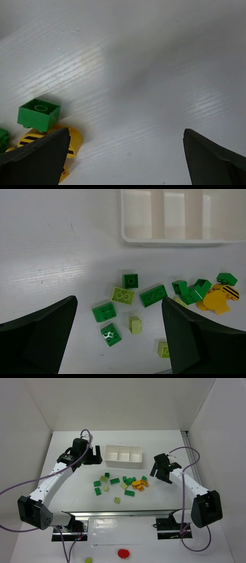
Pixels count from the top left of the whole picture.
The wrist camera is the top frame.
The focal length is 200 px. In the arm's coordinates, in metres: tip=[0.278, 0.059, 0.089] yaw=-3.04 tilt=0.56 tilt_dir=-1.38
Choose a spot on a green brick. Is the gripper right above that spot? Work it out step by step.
Green brick: at (39, 113)
Spot straight below the gripper: (132, 102)
Gap right in the picture: about -0.092 m
Gap up in the picture: about -0.004 m
Picture right, in the arm's axes = (cos(yaw), sin(yaw)) = (cos(-3.04), sin(-3.04)) = (-0.995, -0.101)
Picture up, in the arm's axes = (-sin(yaw), cos(yaw)) = (0.101, -0.995)
Move = gap right * picture right + gap up * picture up = -0.092 * (-0.995, -0.101) + (-0.004) * (0.101, -0.995) = (0.091, 0.013) m
Target = tip + move = (0.278, 0.059) + (0.091, 0.013) = (0.369, 0.072) m
Length of the move = sqrt(0.091^2 + 0.013^2) = 0.092 m
Lined up (within 0.02 m)? 0.092 >= 0.02, so no
